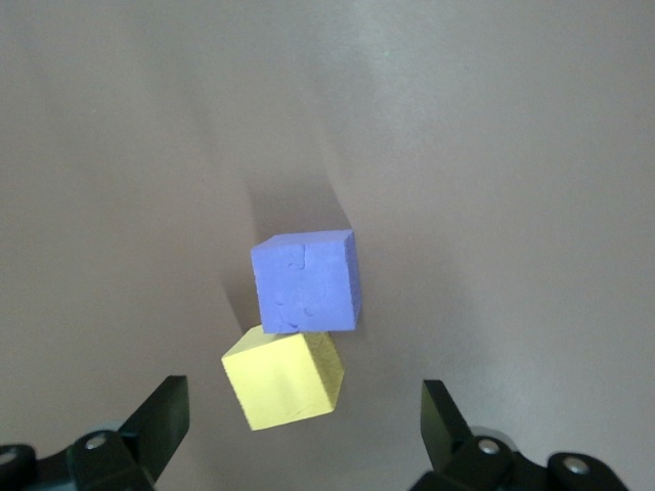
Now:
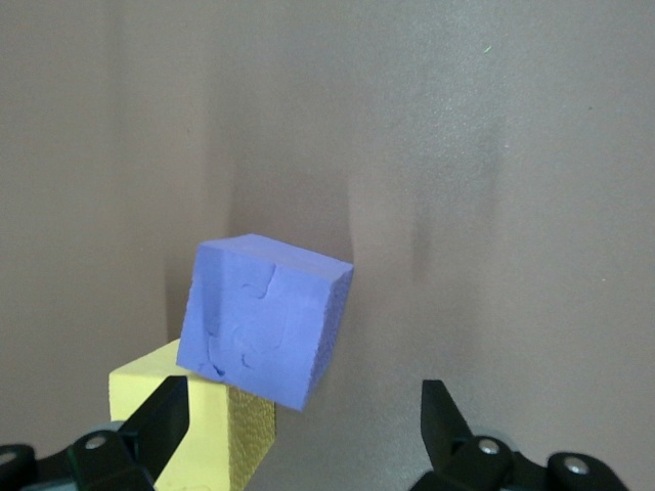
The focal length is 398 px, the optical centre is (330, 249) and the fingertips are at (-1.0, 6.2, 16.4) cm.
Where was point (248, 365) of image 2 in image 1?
[310, 314]
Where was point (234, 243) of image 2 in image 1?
[271, 242]
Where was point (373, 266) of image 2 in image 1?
[365, 224]
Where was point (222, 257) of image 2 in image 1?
[268, 252]
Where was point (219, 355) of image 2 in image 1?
[289, 315]
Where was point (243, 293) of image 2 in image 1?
[290, 270]
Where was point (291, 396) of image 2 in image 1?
[345, 323]
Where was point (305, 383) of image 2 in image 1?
[351, 310]
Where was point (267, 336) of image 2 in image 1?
[316, 291]
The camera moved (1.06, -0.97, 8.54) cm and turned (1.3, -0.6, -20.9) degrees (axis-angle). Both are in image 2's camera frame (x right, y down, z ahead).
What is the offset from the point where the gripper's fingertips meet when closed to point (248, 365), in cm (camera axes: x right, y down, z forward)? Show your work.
Match in image 1: (310, 314)
Lens distortion: small
Corrected for the turn = (310, 314) rotated by (-1.3, 0.6, 20.9) degrees = (290, 312)
Shift in y = 312 - 365 = -53 px
Pixels from centre = 312 - 249 = 63 px
Depth = (focal length · move down - pixels from centre · move ahead) / shift = (398 · (-0.97) - 63 · 8.54) / (-53) = (-386.06 - 538.02) / (-53) = -924.08 / (-53) = 17.4 cm
Right of the camera = (x - centre x) · depth / focal length = (248 - 330) · 17.4 / 398 = -3.6 cm
Down from the camera = (y - centre y) · depth / focal length = (365 - 249) · 17.4 / 398 = 5.1 cm
From the fingertips = (right, down, depth) - fingertips = (-3.6, 5.1, 17.4) - (-1.0, 6.2, 16.4) = (-2.6, -1.1, 1.0) cm
Would closing now pinch that exact spot? maybe
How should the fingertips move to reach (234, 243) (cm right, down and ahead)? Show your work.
Match in image 1: (271, 242)
Lens distortion: small
Corrected for the turn = (271, 242) rotated by (-1.3, 0.6, 20.9) degrees = (280, 231)
Shift in x = 280 - 234 = 46 px
Pixels from centre = 280 - 330 = -50 px
Depth = (focal length · move right - pixels from centre · move ahead) / shift = (398 · 1.06 - (-50) · 8.54) / 46 = (421.88 - (-427)) / 46 = 848.88 / 46 = 18.5 cm
Right of the camera = (x - centre x) · depth / focal length = (234 - 330) · 18.5 / 398 = -4.5 cm
Down from the camera = (y - centre y) · depth / focal length = (243 - 249) · 18.5 / 398 = -0.3 cm
From the fingertips = (right, down, depth) - fingertips = (-4.5, -0.3, 18.5) - (-1.0, 6.2, 16.4) = (-3.5, -6.5, 2.1) cm
Would closing now pinch that exact spot? no
